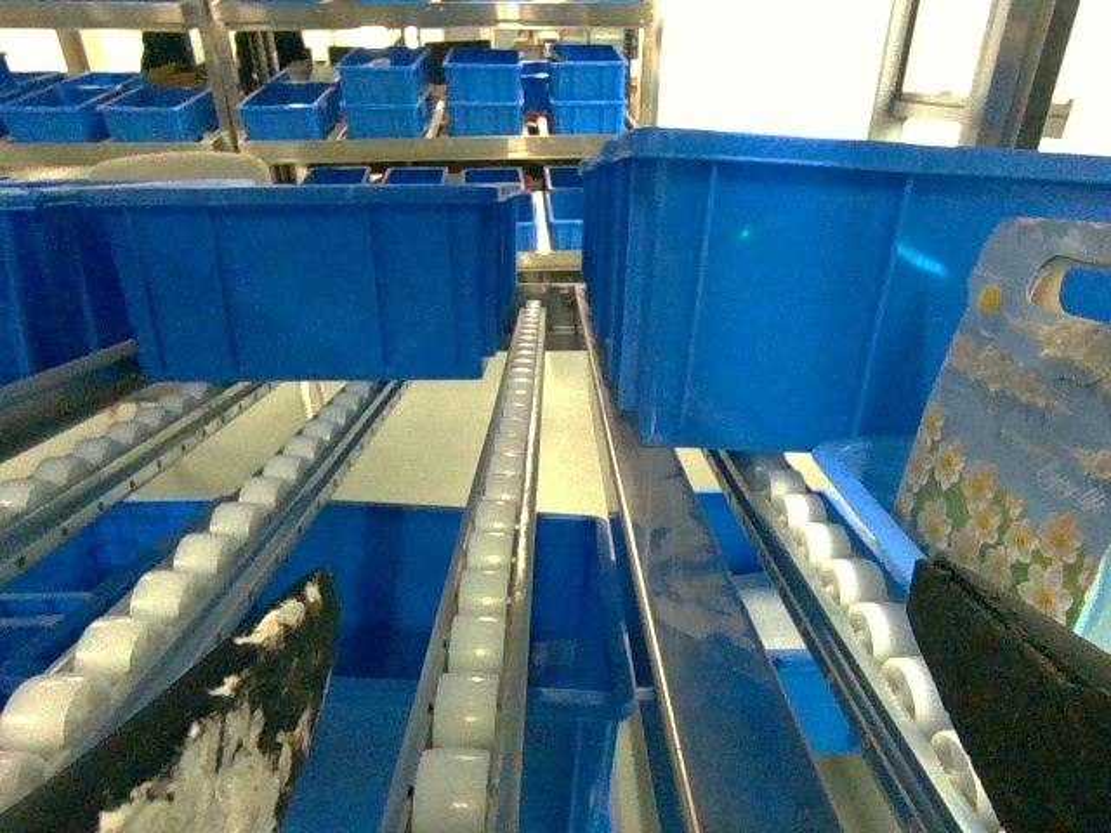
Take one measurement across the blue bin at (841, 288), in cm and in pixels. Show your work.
Actual span ≈ 16.1 cm
Edges: (833, 437), (850, 142)
Span in the image = √((850 − 833)² + (437 − 142)²) = 295 px
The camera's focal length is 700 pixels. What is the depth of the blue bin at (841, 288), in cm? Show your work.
Depth = focal length × actual span ÷ span in the image = 700 × 16.1 ÷ 295 = 38.2 cm
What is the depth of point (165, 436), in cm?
61.0
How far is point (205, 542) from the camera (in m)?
0.360
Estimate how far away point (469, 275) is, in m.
0.607
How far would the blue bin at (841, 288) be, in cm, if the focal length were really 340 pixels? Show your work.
Depth = focal length × actual span ÷ span in the image = 340 × 16.1 ÷ 295 = 18.6 cm
